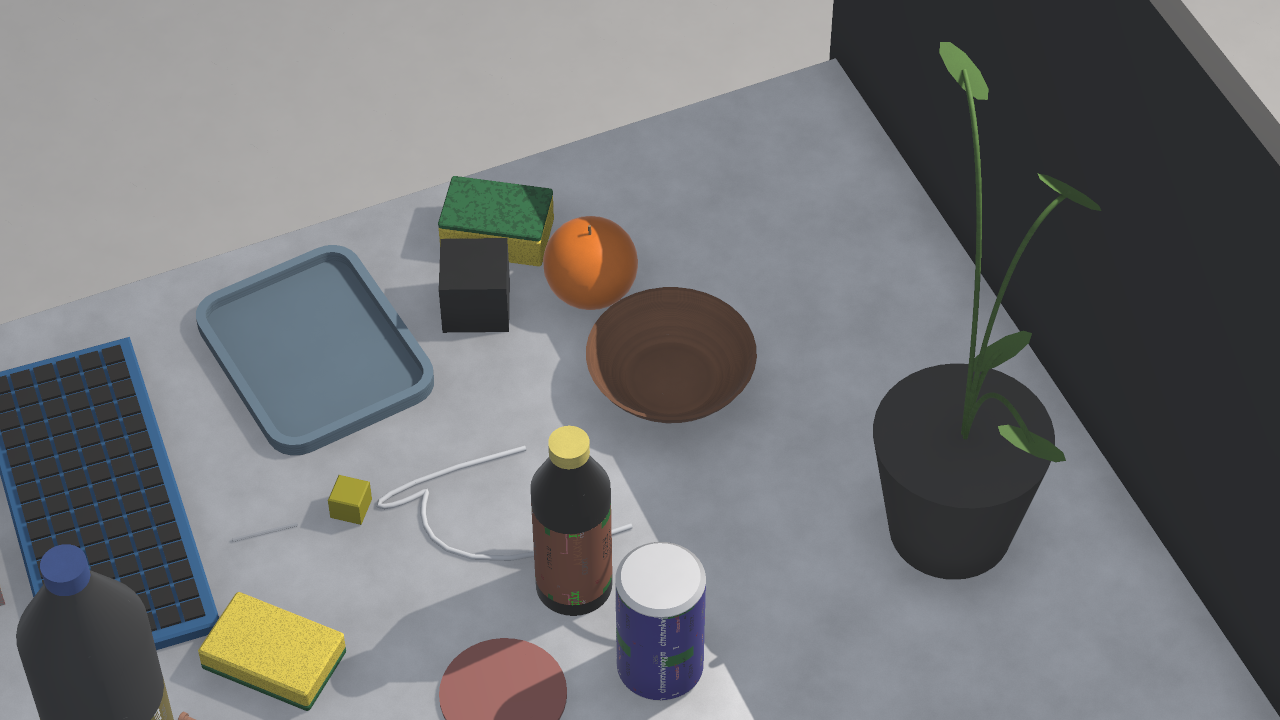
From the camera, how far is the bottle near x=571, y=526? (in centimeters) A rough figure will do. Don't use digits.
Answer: Two hundred seven centimetres
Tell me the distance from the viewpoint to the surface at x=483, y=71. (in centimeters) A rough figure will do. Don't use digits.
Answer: Three hundred fifty centimetres
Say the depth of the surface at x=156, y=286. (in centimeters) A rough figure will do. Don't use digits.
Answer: Two hundred thirty-seven centimetres
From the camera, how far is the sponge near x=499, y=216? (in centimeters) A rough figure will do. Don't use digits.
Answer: Two hundred thirty-seven centimetres
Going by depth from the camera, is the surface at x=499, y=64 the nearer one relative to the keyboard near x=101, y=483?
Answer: Nope
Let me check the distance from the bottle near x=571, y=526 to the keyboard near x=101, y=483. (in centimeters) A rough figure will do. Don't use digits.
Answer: Forty-one centimetres
